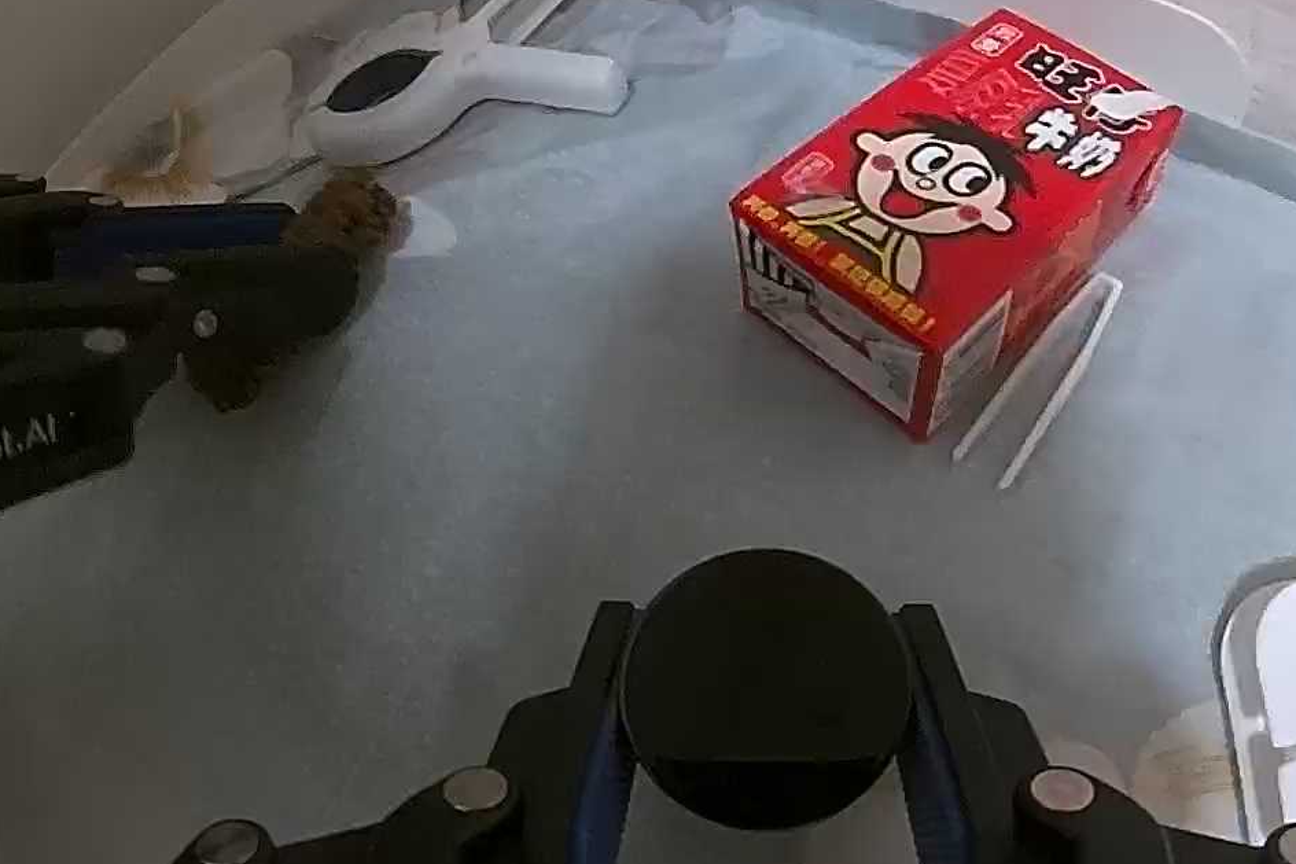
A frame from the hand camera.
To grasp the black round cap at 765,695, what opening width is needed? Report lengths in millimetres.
33
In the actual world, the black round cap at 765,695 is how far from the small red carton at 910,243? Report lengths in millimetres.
77
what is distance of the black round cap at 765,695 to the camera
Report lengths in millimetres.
91
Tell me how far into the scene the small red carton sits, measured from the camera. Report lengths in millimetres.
134
